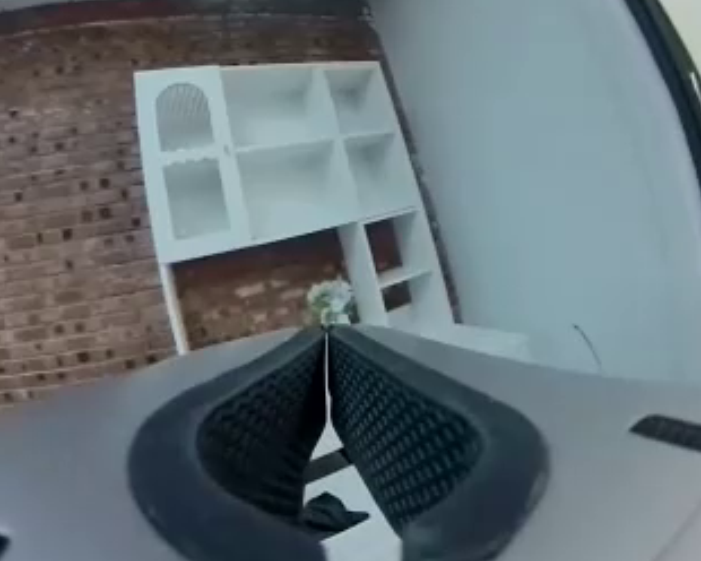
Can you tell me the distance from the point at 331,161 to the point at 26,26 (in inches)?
60.32

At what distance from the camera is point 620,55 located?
0.749m

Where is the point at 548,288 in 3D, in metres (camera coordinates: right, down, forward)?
(0.797, 0.068, 1.344)

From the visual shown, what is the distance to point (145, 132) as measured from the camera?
0.891m

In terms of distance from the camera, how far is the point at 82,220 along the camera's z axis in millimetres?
1078

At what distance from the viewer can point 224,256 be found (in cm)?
133.5

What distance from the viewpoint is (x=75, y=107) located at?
99.6 centimetres

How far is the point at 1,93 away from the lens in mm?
834

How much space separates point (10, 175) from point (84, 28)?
0.729m

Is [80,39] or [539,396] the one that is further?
[80,39]

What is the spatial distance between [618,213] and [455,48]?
95.4 cm

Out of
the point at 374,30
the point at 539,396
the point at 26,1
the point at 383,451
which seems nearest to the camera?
the point at 539,396

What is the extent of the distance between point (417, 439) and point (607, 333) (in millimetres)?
1437

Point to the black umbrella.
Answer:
(331,512)

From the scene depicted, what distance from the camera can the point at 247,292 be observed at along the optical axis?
1385mm

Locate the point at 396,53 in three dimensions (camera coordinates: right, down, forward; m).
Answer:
(0.282, -1.207, 1.565)

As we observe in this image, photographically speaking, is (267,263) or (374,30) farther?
(374,30)

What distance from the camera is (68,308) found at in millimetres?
1089
